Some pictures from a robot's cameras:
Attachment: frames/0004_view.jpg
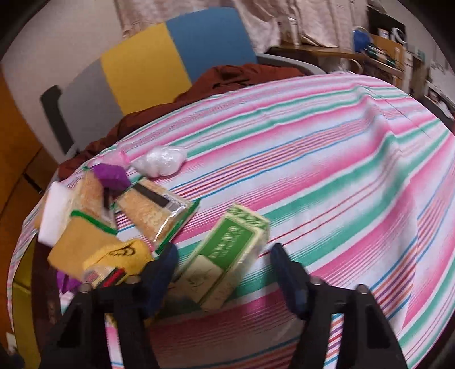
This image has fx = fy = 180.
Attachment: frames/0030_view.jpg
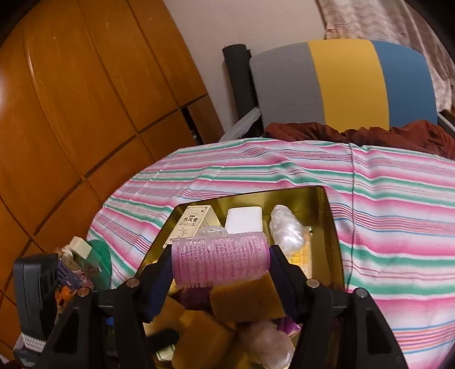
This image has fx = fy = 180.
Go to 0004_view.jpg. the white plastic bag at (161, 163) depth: 19.6 cm
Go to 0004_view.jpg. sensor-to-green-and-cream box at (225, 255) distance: 10.8 cm
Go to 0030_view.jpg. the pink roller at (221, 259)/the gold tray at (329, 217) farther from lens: The gold tray
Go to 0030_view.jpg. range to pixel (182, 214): 34.2 cm
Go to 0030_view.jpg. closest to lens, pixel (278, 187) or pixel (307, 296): Pixel (307, 296)
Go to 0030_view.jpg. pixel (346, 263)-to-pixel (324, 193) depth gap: 5.5 cm
